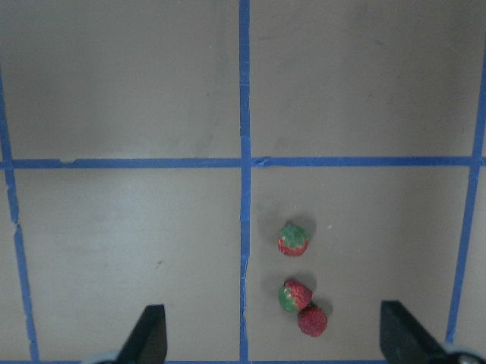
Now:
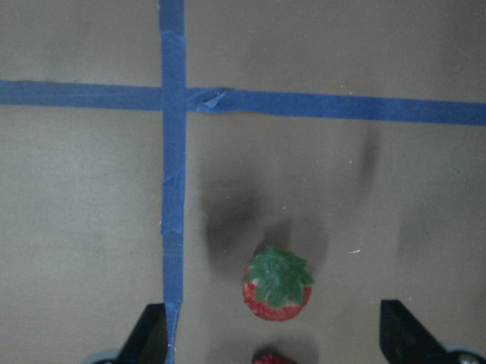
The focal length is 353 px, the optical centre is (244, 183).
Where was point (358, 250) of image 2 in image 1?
[331, 226]
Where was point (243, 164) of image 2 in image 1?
[275, 188]
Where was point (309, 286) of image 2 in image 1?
[307, 240]
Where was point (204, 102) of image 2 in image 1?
[258, 163]
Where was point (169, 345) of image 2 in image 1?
[243, 278]
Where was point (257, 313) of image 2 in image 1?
[284, 252]
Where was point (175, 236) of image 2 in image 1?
[246, 222]
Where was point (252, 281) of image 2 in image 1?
[282, 238]
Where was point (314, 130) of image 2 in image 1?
[306, 172]
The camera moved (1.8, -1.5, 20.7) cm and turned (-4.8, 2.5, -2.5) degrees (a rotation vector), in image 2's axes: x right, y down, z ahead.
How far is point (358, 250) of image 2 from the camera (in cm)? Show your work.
Match in image 1: (331, 226)
Lens distortion: small
Without the rotation = (331, 226) rotated by (4.8, -2.5, 2.5) degrees = (313, 199)
Shift in y = 199 - 250 = -51 px
Pixels from centre = 199 - 183 = 16 px
Depth = (focal length * move down - pixels from centre * move ahead) / shift = (353 * (-1.5) - 16 * 20.7) / (-51) = (-529.5 - 331.2) / (-51) = -860.7 / (-51) = 16.9 cm
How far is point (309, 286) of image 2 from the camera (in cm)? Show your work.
Match in image 1: (307, 240)
Lens distortion: small
Without the rotation = (307, 240) rotated by (4.8, -2.5, 2.5) degrees = (289, 212)
Shift in y = 212 - 286 = -74 px
Pixels from centre = 212 - 183 = 29 px
Depth = (focal length * move down - pixels from centre * move ahead) / shift = (353 * (-1.5) - 29 * 20.7) / (-74) = (-529.5 - 600.3) / (-74) = -1129.8 / (-74) = 15.3 cm
